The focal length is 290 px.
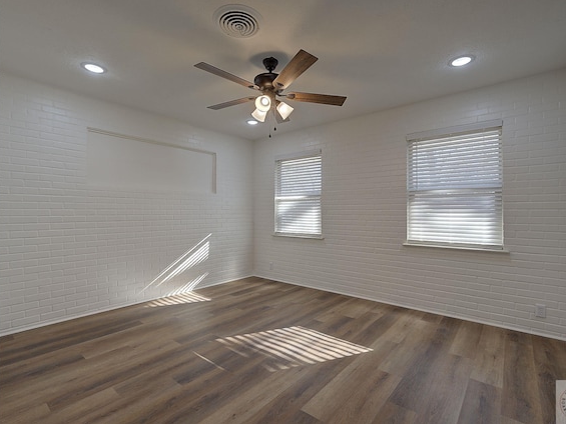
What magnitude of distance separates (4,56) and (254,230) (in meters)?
4.01

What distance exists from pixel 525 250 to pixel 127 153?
16.0 ft

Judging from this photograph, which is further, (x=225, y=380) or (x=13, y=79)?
(x=13, y=79)

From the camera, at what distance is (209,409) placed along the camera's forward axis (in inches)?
76.3

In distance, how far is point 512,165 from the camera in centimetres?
311

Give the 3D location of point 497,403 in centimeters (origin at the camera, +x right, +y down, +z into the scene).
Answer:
(144, 129, 196)

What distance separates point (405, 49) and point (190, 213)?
142 inches

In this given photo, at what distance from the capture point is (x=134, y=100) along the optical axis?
3.73 metres

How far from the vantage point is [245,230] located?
5.58 m

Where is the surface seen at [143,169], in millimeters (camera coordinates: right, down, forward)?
(-1963, -602, 4173)

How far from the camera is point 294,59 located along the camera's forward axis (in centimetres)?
217

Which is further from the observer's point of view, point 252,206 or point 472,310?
point 252,206

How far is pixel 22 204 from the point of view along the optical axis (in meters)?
3.14

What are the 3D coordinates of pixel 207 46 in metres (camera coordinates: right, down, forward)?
(-0.64, -1.41, 2.52)

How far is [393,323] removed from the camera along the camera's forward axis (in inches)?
131

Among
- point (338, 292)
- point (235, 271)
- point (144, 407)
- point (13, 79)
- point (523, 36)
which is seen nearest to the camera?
point (144, 407)

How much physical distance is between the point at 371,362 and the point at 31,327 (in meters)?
3.51

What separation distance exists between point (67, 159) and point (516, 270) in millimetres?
5140

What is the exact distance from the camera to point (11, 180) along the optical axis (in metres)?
3.06

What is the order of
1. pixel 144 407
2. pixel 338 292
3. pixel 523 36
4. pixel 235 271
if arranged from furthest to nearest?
pixel 235 271 > pixel 338 292 > pixel 523 36 > pixel 144 407

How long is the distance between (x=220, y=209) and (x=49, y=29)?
10.6 ft

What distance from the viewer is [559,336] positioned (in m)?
2.86

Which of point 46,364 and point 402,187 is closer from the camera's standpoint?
point 46,364
